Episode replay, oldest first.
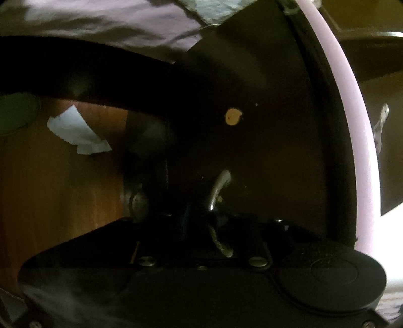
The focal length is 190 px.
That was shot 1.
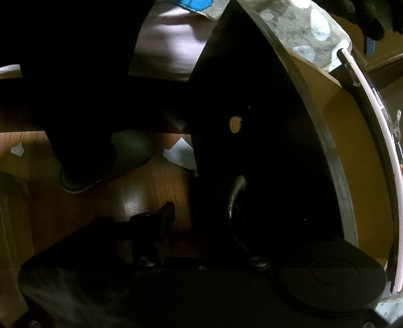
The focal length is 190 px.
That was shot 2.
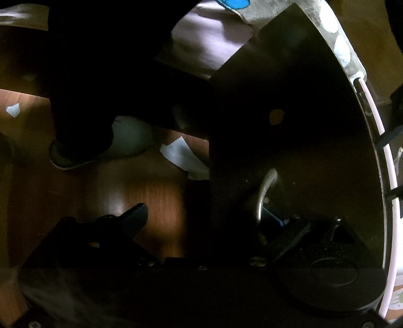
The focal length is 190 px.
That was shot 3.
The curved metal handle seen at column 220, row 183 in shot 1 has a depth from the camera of 17.0 cm.
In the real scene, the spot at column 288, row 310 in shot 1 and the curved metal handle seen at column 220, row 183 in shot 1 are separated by 13.9 cm, point to point.
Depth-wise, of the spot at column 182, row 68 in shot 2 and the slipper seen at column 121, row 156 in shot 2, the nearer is the spot at column 182, row 68 in shot 2.
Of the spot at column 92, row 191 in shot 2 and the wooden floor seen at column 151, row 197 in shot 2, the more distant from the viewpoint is the wooden floor seen at column 151, row 197 in shot 2.
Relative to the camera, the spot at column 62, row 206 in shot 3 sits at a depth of 30.4 cm.
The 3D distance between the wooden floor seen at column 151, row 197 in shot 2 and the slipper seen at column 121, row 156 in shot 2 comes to 12.9 cm.
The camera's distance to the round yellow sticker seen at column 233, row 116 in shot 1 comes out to 17.0 cm.
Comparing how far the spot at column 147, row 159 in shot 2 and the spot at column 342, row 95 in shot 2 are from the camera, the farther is the spot at column 147, row 159 in shot 2.
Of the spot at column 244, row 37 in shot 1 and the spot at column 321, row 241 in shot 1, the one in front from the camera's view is the spot at column 321, row 241 in shot 1.
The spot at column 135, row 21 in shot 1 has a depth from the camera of 20.3 cm.
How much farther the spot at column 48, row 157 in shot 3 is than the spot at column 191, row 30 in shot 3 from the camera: 7.3 cm.
